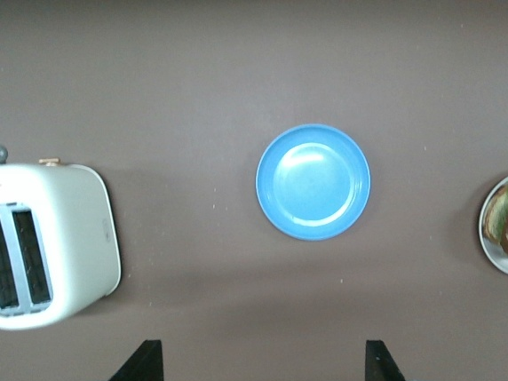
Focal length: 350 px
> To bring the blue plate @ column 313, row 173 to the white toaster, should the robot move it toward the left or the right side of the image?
left
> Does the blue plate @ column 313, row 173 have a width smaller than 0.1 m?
no
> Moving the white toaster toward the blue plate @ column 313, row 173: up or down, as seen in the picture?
up
